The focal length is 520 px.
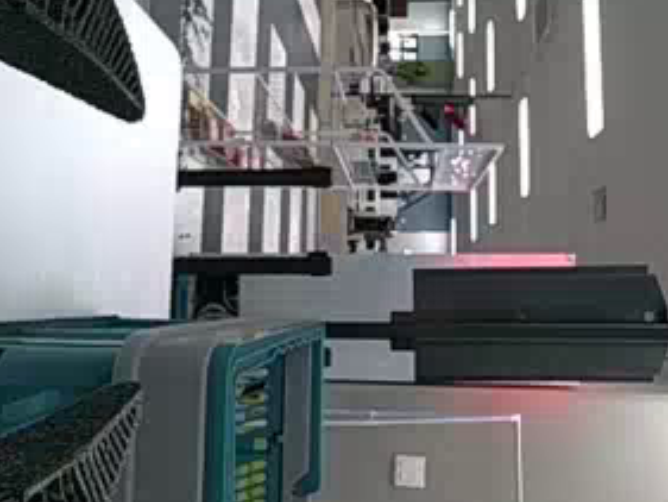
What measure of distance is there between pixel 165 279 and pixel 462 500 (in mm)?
1850

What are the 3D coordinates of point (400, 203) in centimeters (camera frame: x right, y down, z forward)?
(70.5, -50.1, 541.6)

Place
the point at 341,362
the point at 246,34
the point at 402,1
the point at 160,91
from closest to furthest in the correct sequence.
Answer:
1. the point at 160,91
2. the point at 341,362
3. the point at 246,34
4. the point at 402,1

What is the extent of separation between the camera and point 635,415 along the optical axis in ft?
6.715

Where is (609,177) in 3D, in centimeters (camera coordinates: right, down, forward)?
(206.4, -55.2, 377.0)

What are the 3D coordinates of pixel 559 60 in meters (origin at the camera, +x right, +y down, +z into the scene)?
(2.188, -1.843, 4.890)

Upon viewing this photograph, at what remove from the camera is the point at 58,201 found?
0.530m

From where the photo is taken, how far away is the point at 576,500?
6.715 feet

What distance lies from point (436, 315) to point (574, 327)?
37.4 cm

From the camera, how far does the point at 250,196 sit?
3996 millimetres

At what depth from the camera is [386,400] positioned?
7.226 ft

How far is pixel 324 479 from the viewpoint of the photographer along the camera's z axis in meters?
2.207

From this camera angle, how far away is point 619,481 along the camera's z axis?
6.656 ft

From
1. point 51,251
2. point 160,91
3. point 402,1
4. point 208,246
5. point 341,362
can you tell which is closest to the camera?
point 51,251

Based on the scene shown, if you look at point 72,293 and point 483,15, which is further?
point 483,15

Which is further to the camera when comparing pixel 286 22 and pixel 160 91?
pixel 286 22

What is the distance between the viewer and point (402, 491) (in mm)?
2148

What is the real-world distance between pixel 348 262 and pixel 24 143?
1911 mm

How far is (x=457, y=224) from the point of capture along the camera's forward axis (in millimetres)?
5533

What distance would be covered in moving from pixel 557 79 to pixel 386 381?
4005 millimetres

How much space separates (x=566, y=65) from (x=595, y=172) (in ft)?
4.357

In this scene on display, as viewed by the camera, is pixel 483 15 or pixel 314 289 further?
pixel 483 15

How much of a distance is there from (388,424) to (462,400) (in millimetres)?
328
